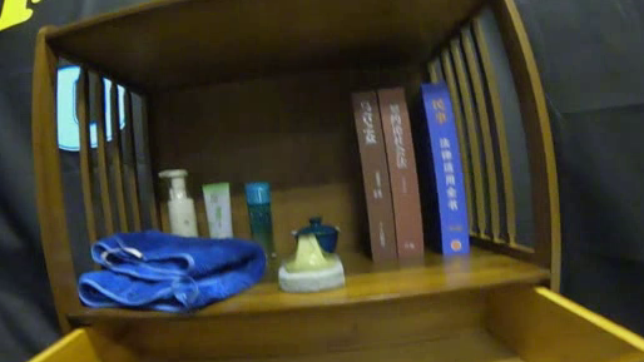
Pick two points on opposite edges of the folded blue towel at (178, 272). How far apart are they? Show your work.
Actual size: about 19.7 cm
Edges: (99, 267), (261, 278)
Apparent size = sqrt((261 - 99)^2 + (278 - 267)^2) = 162 px
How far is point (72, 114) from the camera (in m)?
1.007
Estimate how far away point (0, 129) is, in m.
1.019
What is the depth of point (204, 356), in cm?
51.1
